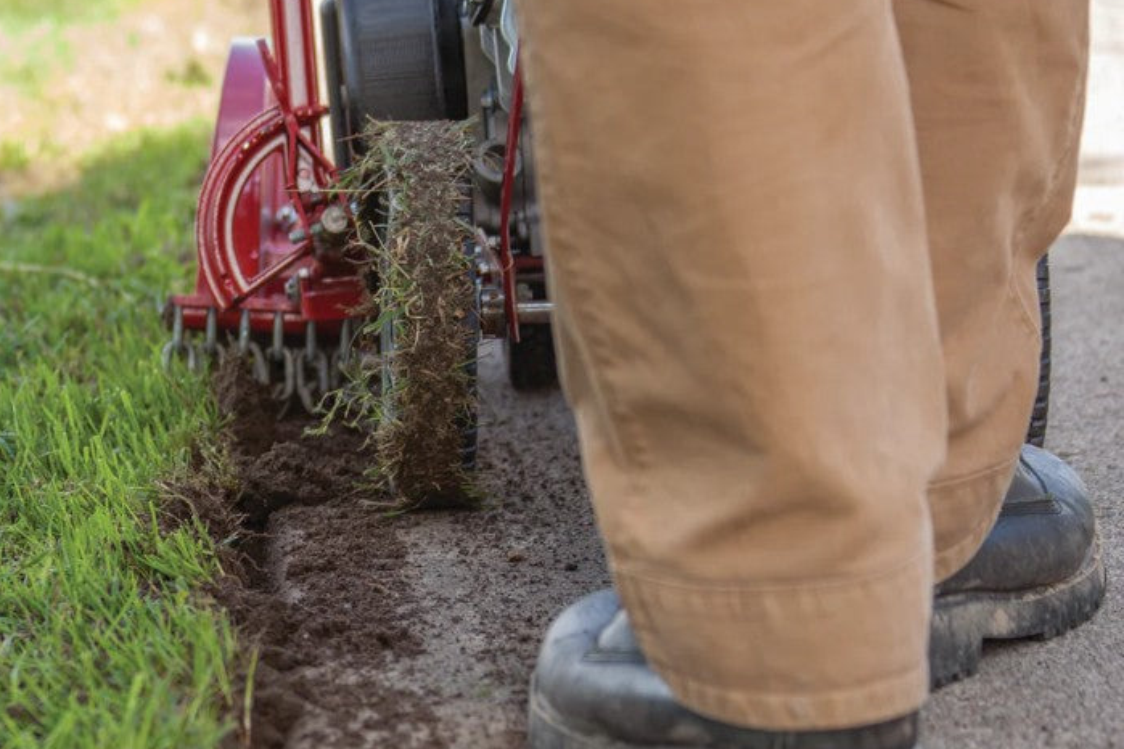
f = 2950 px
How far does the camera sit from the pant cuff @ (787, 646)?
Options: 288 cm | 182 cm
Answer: 182 cm
